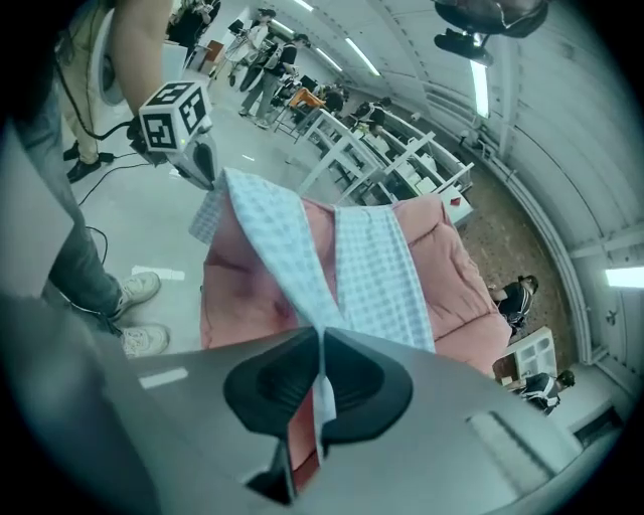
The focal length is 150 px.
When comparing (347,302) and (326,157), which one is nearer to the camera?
(347,302)

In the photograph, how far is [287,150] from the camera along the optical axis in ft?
6.789

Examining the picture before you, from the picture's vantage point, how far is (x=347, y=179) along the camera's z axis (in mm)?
3069

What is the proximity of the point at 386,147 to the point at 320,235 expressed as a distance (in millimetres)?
3688

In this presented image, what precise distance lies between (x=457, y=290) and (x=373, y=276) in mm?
374

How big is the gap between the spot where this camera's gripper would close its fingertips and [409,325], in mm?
276

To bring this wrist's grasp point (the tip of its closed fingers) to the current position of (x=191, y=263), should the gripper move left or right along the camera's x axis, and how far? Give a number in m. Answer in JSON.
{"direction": "left", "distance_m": 0.642}

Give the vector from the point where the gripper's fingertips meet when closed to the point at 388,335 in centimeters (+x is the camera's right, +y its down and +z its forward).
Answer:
(12.5, 10.5, 14.8)

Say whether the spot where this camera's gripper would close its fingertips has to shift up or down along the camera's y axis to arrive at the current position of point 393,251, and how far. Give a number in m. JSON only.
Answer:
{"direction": "up", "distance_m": 0.054}

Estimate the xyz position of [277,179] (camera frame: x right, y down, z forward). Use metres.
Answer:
(-0.516, -0.760, 1.454)

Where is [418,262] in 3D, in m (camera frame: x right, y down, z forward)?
(0.332, 0.036, 0.502)

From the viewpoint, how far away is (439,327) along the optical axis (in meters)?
0.412

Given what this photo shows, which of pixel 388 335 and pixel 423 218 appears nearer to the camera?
pixel 388 335

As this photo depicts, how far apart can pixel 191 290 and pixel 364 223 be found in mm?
760

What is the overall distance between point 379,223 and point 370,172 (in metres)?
1.412

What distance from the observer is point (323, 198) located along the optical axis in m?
1.967

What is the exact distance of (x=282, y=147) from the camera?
2014 mm

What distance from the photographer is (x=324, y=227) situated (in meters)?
0.308

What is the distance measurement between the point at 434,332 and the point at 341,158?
1.503 m

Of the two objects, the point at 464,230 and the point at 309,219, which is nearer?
the point at 309,219

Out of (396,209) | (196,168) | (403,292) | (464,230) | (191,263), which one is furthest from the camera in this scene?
(464,230)

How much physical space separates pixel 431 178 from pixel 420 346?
9.848 feet

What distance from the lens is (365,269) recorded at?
1.021 ft

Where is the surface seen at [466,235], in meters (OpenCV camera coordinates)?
(2.470, -0.288, 2.109)

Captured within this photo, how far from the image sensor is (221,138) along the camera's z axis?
1.185 meters

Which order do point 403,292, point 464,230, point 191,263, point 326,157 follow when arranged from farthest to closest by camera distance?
point 464,230, point 326,157, point 191,263, point 403,292

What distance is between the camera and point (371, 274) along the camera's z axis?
1.013 feet
